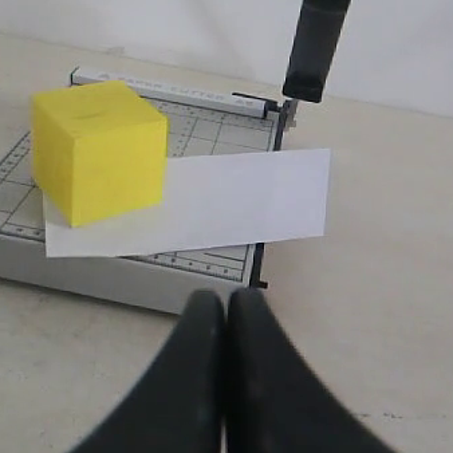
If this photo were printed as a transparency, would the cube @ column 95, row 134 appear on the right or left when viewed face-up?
Left

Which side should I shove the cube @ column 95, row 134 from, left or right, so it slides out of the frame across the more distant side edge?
Left

